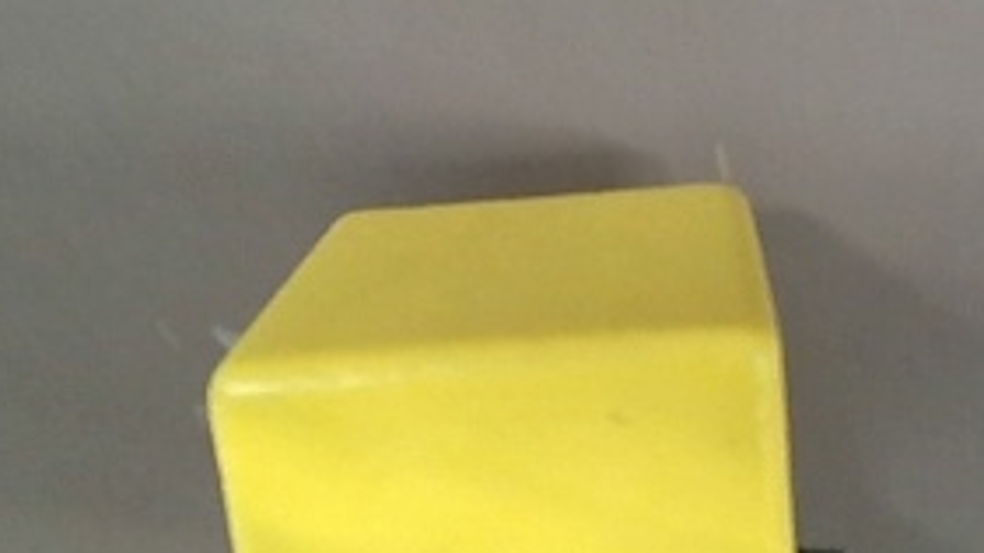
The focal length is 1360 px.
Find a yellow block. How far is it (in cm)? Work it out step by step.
Location: (499, 421)
Edge pixels: (231, 542), (790, 498)
Span in the image = √((790 − 231)² + (542 − 498)²) = 561 px
Real span ≈ 5.0 cm
Distance = focal length × real span ÷ span in the image = 1360 × 5.0 ÷ 561 = 12.1 cm
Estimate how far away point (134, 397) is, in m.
0.187
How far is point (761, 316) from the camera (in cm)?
12.2
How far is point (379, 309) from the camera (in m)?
0.131
